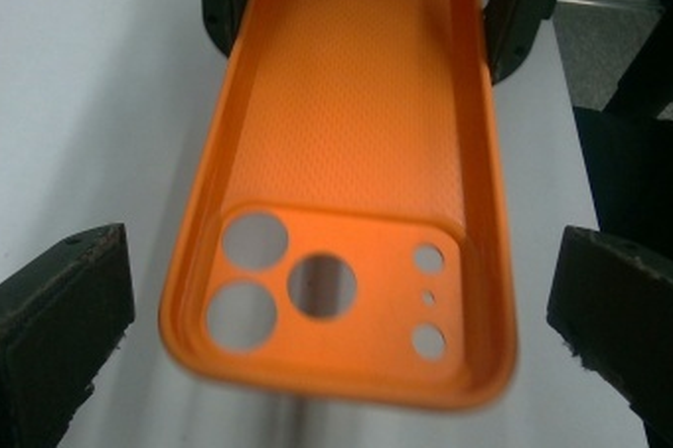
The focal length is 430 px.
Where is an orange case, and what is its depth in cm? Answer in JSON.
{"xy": [350, 150], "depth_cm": 12.5}
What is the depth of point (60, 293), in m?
0.064
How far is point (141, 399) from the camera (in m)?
0.159
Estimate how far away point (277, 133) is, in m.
0.127
